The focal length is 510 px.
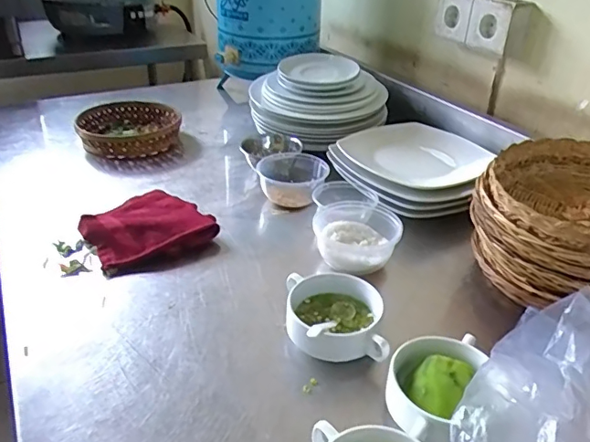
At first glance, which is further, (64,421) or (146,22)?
(146,22)

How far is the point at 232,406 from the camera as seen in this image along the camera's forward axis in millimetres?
491

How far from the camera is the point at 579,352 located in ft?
1.633

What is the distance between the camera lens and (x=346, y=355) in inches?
20.79

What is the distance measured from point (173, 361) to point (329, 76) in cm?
70.2

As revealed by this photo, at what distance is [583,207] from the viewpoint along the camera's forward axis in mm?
631

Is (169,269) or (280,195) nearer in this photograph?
(169,269)

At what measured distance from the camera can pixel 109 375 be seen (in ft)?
1.704

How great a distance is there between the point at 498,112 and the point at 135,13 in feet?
5.522

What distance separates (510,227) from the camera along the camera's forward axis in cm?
58.8

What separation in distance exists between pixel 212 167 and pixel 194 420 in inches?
20.60

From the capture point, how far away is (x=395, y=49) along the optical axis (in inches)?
46.39

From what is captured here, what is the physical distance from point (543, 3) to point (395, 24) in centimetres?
38.3

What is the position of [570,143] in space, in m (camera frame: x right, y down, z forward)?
(0.370, -0.104, 0.689)

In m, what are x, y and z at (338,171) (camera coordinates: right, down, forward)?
(0.076, -0.088, 0.904)

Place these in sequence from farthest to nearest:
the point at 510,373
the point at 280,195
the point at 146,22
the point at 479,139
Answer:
the point at 146,22
the point at 479,139
the point at 280,195
the point at 510,373

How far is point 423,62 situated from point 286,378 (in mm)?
810

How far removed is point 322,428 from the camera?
1.402 ft

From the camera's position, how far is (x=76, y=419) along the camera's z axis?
18.80 inches

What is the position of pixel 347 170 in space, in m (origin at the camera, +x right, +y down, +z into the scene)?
(0.093, -0.089, 0.906)

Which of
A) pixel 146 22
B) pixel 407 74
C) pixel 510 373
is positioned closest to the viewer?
pixel 510 373

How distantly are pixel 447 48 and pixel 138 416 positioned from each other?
0.867 meters

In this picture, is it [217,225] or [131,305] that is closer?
[131,305]
